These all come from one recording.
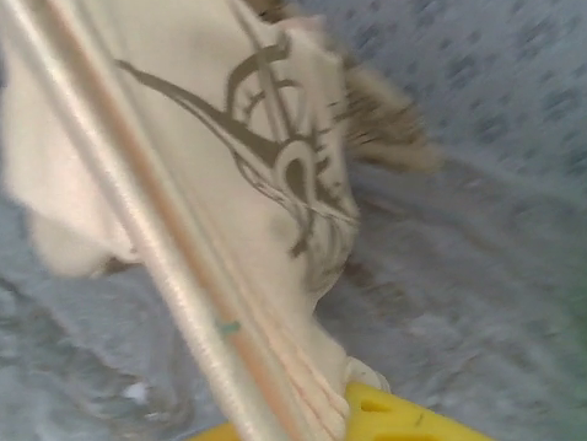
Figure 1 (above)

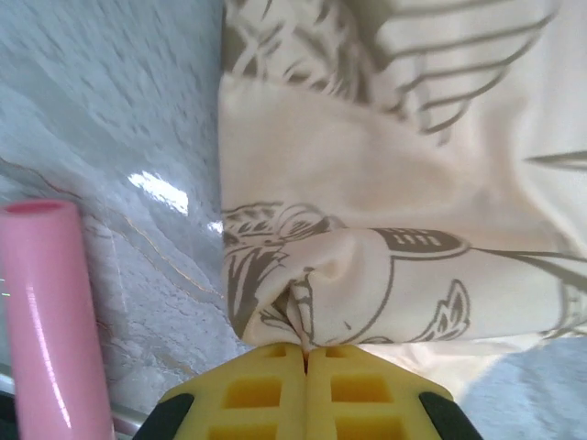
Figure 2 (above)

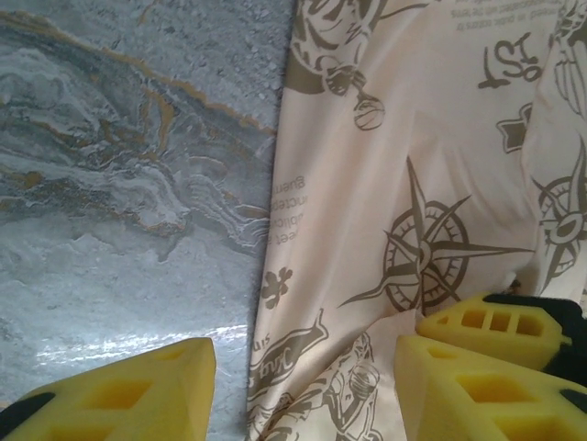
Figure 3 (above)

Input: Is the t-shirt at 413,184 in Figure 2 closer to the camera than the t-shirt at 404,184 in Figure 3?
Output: yes
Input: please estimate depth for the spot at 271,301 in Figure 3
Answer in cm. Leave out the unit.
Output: 17
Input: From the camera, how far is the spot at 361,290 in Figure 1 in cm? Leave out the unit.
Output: 50
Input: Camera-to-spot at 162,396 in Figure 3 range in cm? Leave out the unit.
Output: 6
